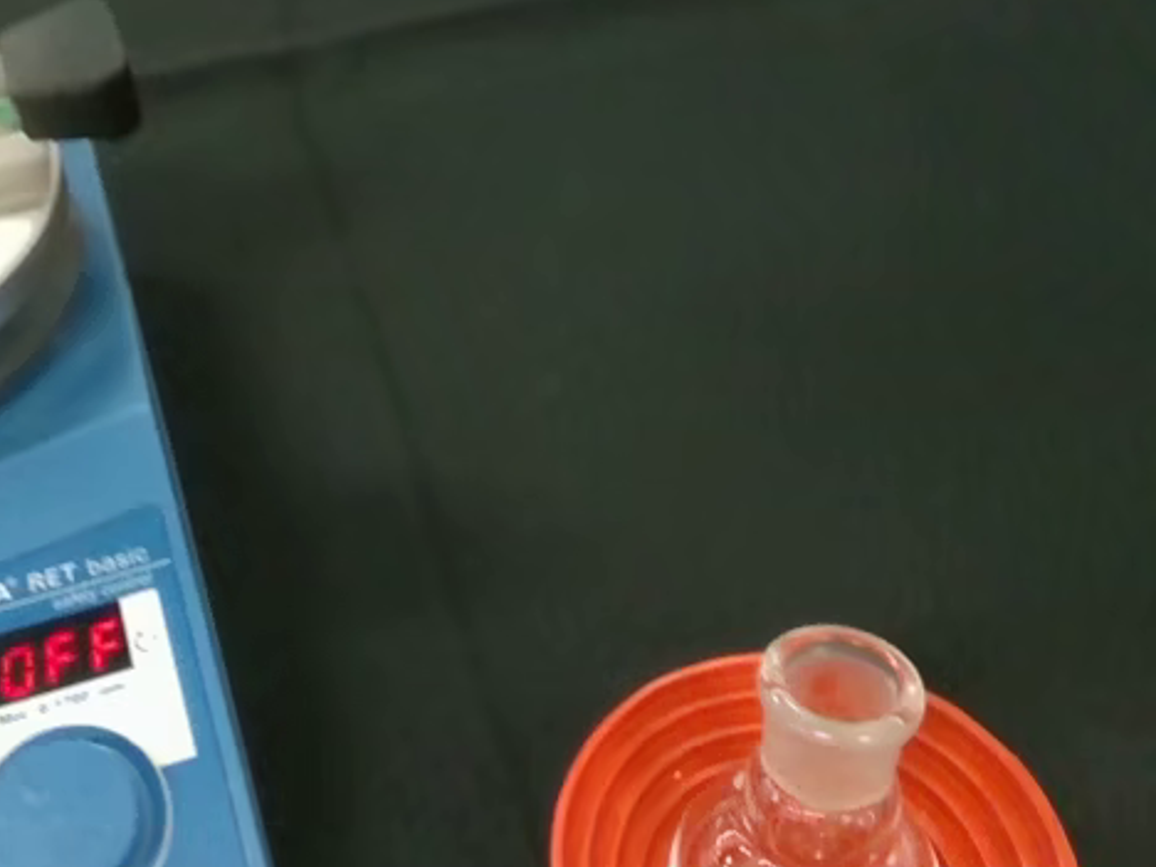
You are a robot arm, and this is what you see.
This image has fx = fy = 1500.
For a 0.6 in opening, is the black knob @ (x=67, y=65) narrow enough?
no
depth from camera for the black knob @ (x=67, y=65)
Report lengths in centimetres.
37.4 cm
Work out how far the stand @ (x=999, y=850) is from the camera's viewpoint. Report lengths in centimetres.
28.8 cm
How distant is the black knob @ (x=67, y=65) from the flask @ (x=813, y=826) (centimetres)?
24.4 cm
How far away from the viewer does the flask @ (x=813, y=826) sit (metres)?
0.264 m
